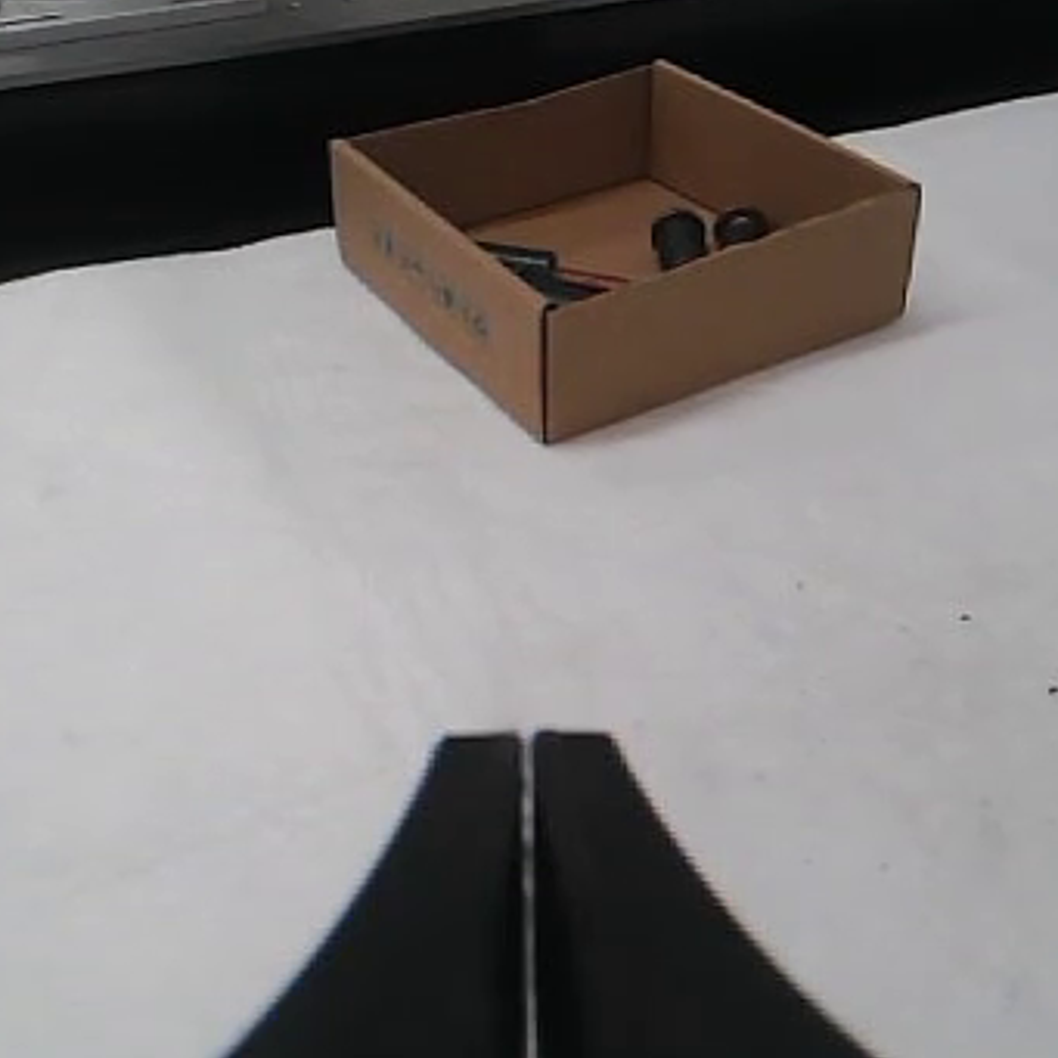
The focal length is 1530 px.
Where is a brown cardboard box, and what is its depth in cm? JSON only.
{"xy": [575, 172], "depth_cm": 61.6}
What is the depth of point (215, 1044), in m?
0.305
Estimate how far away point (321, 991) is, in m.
0.081
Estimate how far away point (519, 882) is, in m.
0.100
